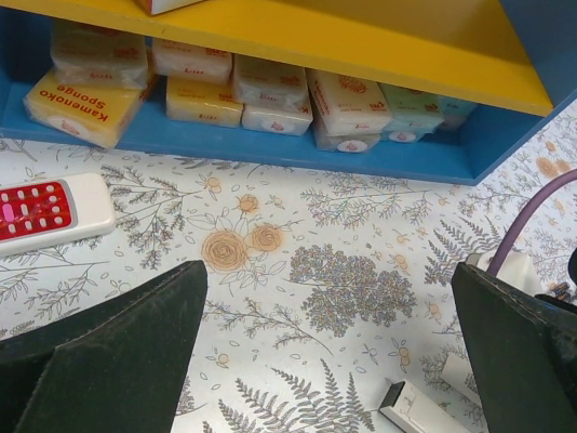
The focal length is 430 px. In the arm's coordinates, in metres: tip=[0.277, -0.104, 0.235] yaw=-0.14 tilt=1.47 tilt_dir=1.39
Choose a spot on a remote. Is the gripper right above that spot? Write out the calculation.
Remote: pixel (41, 214)
Where the gripper would land: (219, 393)
Error right in the image ~ -0.154 m
Error up in the image ~ 0.109 m
Image right, in the arm's axes = (cos(yaw), sin(yaw)) = (cos(-0.14), sin(-0.14)) = (0.990, -0.140)
Image up, in the arm's axes = (-sin(yaw), cos(yaw)) = (0.140, 0.990)
Move = error right * image right + error up * image up = -0.154 * (0.990, -0.140) + 0.109 * (0.140, 0.990) = (-0.137, 0.129) m
Target = tip + move = (0.277, -0.104) + (-0.137, 0.129) = (0.140, 0.025) m
Length of the move = sqrt((-0.137)**2 + 0.129**2) = 0.188 m
Lined up (within 0.02 m)? 0.188 >= 0.02, so no
